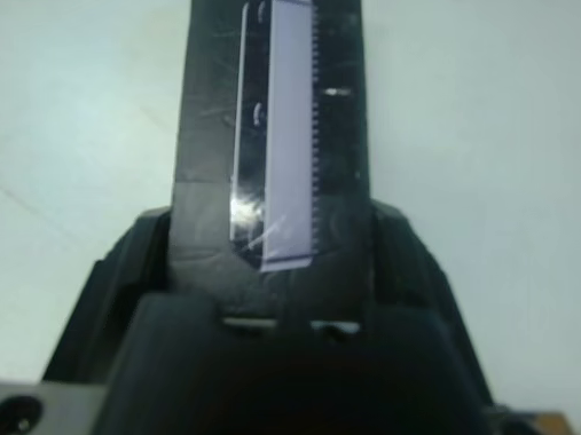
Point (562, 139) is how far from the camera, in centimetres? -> 15.9 cm
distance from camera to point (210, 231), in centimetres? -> 8.7 cm
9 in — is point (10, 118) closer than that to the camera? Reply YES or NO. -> YES
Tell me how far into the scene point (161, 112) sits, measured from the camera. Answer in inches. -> 4.9 in
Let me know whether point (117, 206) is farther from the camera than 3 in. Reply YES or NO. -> YES
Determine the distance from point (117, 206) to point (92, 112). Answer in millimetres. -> 36 mm
